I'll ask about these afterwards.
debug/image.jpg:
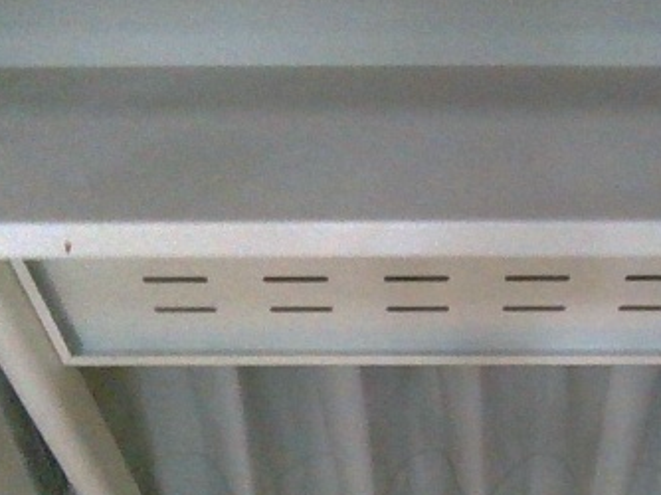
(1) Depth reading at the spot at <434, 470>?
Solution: 72.0 centimeters
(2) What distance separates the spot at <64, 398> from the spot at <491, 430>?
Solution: 35.1 centimeters
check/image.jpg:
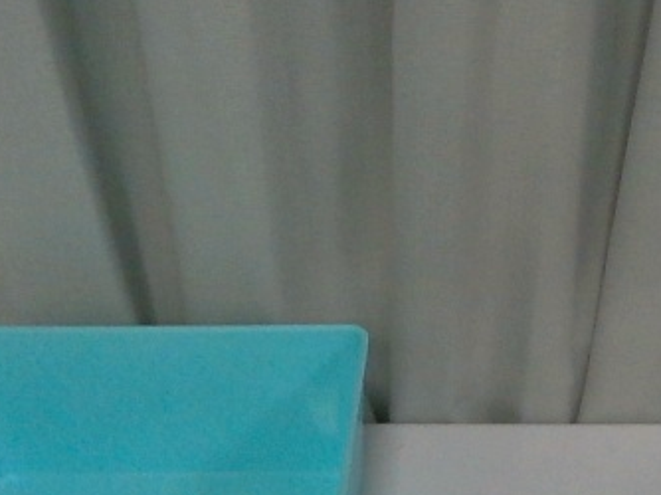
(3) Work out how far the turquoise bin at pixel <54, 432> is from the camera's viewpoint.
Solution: 49.1 centimeters
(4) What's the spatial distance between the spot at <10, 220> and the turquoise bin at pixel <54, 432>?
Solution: 12.8 centimeters
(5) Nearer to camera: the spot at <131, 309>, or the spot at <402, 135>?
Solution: the spot at <402, 135>
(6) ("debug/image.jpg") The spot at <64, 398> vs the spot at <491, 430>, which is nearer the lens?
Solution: the spot at <64, 398>
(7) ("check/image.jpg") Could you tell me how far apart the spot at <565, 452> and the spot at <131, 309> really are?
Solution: 28.4 centimeters
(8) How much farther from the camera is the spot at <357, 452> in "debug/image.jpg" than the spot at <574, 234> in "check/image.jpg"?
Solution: 23.8 centimeters
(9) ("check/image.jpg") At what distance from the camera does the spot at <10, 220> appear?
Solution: 46.7 centimeters
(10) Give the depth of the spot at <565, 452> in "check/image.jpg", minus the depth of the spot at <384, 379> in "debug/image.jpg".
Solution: -21.1 centimeters
